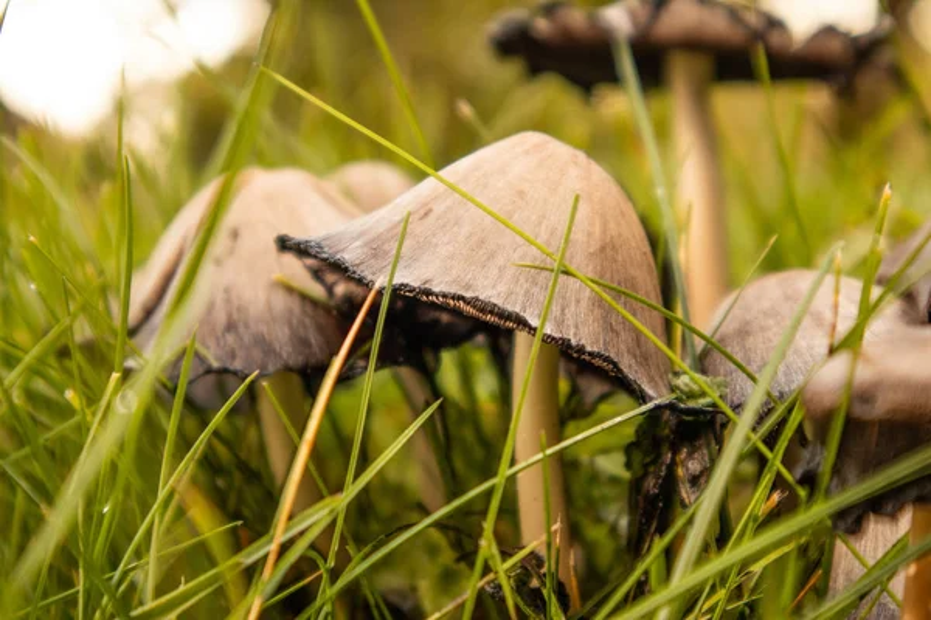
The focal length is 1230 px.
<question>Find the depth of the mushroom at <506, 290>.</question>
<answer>15.9 cm.</answer>
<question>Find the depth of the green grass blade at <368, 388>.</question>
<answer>15.9 cm.</answer>
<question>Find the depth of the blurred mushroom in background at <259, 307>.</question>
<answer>19.0 cm.</answer>
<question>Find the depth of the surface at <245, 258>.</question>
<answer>19.5 cm.</answer>
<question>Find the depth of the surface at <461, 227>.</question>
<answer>16.7 cm.</answer>
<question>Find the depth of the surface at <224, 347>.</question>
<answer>18.7 cm.</answer>
